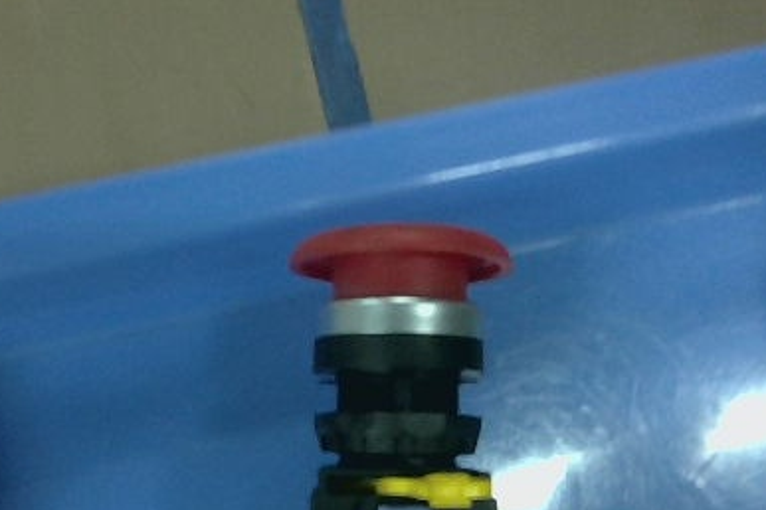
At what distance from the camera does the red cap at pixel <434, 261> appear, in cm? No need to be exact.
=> 15 cm
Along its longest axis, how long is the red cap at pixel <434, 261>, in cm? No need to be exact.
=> 4 cm
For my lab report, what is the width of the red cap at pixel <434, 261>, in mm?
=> 11 mm
